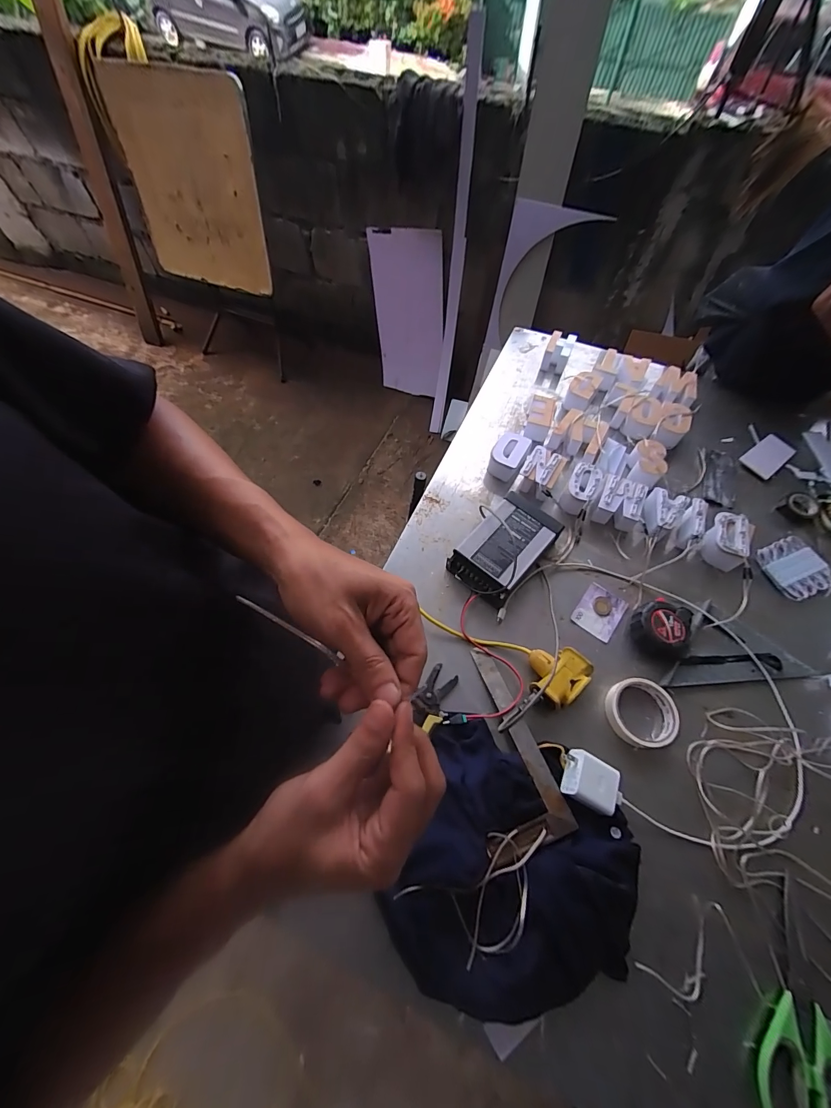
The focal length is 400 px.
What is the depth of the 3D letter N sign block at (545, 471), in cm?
74.8
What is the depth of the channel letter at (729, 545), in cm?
68.9
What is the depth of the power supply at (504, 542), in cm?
66.9
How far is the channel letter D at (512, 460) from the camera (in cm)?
77.1
